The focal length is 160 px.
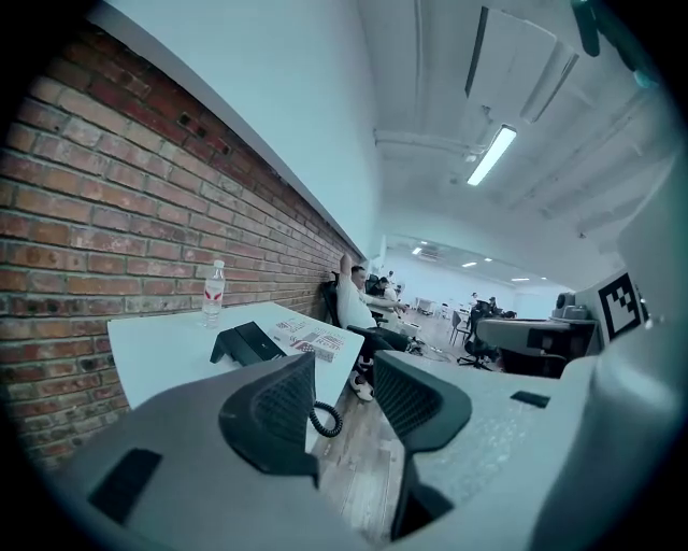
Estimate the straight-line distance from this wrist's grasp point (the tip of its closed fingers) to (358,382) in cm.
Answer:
153.9

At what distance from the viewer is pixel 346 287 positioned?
164.0 centimetres

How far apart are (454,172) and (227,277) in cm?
322.3

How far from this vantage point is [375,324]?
1587 millimetres

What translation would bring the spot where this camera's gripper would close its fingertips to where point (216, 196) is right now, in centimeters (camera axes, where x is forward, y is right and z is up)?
(37.2, -49.2, 34.7)

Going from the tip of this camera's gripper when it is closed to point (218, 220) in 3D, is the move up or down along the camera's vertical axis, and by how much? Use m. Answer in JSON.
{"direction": "up", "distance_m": 0.266}

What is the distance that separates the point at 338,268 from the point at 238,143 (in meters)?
1.722

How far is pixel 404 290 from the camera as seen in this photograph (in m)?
4.601

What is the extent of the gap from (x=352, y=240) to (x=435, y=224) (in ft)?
7.031

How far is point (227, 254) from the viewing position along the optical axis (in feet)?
1.978

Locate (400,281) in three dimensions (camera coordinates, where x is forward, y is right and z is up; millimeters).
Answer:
(4637, 1610, -203)

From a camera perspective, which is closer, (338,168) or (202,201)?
(202,201)

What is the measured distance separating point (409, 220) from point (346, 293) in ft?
7.857

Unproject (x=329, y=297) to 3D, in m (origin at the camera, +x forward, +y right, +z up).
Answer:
(1.660, -0.167, -0.238)

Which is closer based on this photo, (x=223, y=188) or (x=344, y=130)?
(x=223, y=188)

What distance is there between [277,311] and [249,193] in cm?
60.6

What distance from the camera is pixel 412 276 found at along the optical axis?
4.524 meters

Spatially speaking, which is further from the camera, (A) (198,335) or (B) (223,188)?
(B) (223,188)

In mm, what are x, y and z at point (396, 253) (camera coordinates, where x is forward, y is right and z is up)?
(4630, 1481, 620)

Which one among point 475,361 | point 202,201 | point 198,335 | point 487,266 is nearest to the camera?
point 198,335

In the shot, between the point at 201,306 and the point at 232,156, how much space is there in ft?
1.990

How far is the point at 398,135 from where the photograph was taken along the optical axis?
1.566 meters

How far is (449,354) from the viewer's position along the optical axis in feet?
9.145

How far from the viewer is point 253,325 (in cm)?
38.7

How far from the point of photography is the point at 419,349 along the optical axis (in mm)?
2747

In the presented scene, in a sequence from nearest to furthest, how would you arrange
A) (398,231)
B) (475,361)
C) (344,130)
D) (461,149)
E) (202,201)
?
(202,201) < (344,130) < (461,149) < (475,361) < (398,231)

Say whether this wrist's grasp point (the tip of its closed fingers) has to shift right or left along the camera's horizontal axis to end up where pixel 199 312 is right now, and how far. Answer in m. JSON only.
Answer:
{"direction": "left", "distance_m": 0.584}
